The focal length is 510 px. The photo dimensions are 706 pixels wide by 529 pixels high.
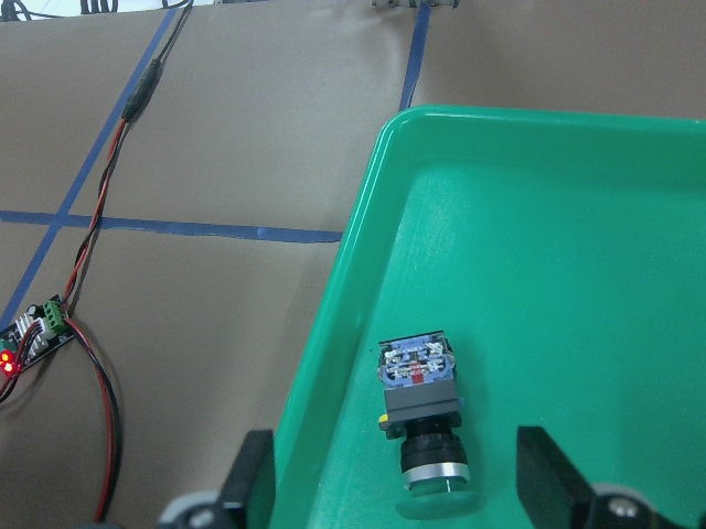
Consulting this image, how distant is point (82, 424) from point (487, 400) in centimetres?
22.9

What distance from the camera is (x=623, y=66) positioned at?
1.099 ft

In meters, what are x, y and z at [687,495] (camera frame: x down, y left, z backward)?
(0.098, -0.141, -0.217)

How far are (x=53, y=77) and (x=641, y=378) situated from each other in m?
0.525

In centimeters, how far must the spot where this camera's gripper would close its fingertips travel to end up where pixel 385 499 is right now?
9.7

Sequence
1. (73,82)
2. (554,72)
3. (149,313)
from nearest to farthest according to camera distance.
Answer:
(149,313) < (554,72) < (73,82)

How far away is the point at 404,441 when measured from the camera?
25.1 centimetres

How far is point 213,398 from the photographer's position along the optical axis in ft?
0.942

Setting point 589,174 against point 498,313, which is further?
point 589,174

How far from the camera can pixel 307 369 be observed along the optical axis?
25.4 centimetres

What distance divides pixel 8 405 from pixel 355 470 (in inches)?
8.82

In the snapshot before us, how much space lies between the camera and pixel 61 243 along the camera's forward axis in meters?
0.370

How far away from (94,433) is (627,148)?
338 millimetres

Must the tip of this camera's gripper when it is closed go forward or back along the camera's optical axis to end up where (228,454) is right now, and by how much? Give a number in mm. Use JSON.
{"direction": "back", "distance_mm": 25}

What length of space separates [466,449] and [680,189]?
0.609 feet

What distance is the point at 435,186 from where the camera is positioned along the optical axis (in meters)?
0.320

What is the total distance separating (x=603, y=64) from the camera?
0.339 m

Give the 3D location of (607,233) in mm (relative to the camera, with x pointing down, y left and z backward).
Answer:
(-17, -138, -281)

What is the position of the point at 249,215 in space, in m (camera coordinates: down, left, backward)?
(-0.033, 0.071, -0.344)

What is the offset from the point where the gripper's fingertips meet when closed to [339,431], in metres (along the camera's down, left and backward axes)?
(0.027, 0.020, -0.099)

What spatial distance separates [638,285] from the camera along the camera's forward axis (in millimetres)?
264

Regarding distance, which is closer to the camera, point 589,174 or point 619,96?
point 589,174

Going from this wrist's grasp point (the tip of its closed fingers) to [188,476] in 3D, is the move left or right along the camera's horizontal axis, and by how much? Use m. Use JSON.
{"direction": "left", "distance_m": 0.100}

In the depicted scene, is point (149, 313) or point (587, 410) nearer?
point (587, 410)

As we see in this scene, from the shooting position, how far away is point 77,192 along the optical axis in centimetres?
39.2

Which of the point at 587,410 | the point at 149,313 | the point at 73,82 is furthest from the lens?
the point at 73,82

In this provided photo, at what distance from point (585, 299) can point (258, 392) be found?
0.181 metres
